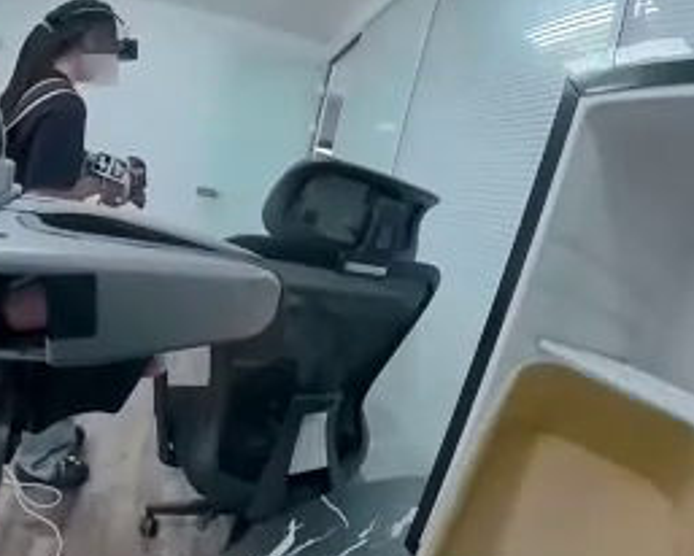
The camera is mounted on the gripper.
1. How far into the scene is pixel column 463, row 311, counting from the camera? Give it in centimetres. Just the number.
122
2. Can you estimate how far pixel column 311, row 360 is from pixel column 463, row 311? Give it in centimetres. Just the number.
54
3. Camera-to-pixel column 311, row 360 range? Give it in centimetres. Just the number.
91
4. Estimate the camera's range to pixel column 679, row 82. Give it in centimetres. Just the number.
22
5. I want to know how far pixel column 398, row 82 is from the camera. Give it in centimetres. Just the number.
204
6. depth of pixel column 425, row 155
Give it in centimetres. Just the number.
163
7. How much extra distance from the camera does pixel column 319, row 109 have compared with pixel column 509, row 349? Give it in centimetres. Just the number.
343
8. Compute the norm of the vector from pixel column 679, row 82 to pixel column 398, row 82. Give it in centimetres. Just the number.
201
